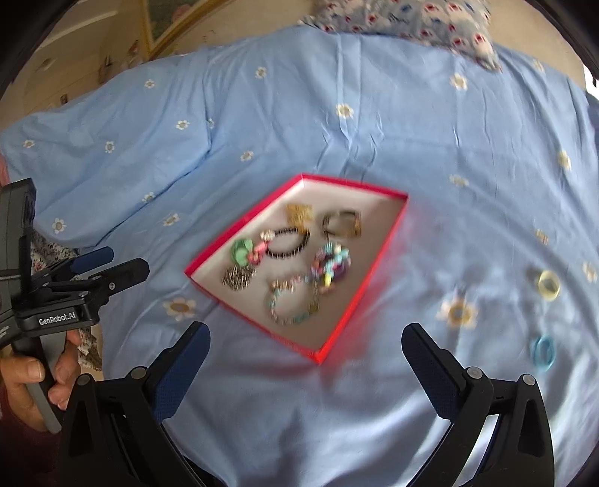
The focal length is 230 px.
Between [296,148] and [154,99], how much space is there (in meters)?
0.66

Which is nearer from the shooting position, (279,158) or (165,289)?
(165,289)

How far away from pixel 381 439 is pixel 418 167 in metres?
0.48

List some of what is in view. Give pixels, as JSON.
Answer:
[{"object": "blue ring", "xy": [543, 352]}, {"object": "yellow ring", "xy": [548, 285]}]

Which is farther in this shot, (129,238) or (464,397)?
(129,238)

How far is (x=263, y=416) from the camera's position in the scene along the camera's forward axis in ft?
0.50

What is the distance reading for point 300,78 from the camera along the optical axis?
50.2cm

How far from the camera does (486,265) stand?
0.23 metres

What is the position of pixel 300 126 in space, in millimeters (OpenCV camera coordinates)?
(-10, -359, 563)

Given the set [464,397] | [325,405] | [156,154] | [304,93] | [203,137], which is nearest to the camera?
[464,397]

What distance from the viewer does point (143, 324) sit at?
226 mm

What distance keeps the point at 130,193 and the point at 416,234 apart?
767 mm

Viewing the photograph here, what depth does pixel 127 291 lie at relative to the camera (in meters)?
0.29

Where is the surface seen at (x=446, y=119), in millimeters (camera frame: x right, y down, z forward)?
(337, -325, 396)

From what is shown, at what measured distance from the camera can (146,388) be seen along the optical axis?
54 millimetres

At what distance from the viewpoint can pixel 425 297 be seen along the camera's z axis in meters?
0.22

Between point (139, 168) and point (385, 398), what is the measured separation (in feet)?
2.79

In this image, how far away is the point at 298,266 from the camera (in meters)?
0.29
